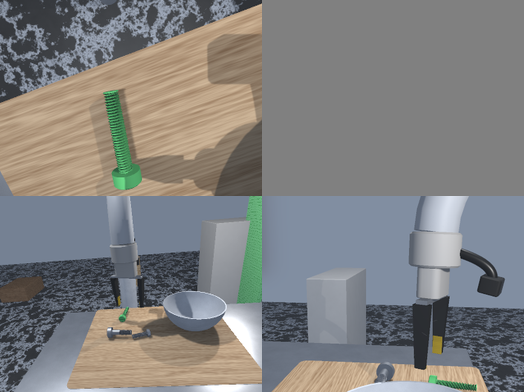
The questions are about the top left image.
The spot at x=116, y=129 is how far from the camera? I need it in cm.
Approx. 15.4cm
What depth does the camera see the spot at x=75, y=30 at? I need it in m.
Approx. 0.939m
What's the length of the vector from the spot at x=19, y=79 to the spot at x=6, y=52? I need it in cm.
Approx. 12.7cm
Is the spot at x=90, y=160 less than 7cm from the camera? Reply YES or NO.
NO
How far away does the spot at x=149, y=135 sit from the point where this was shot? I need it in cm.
Approx. 16.9cm
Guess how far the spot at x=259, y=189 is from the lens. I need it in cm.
Approx. 16.5cm
